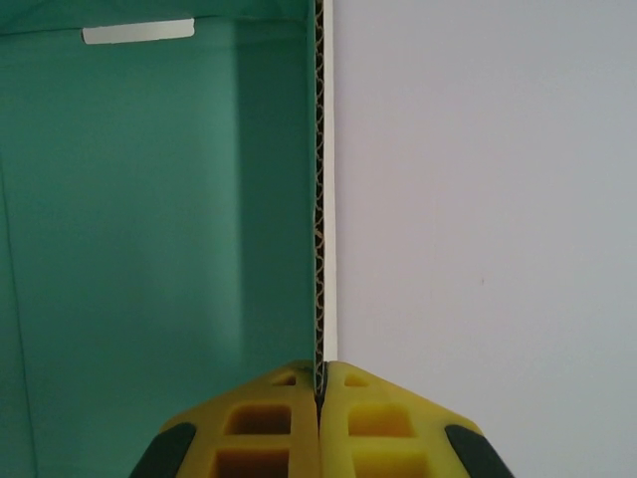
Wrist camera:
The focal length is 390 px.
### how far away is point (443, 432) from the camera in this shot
0.062 m

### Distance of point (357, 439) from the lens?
0.060 m

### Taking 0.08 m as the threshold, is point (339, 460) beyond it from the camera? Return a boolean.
false

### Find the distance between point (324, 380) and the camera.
0.079 m

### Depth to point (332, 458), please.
0.056 m

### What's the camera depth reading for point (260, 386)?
0.078 m

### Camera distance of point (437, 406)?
0.070 m

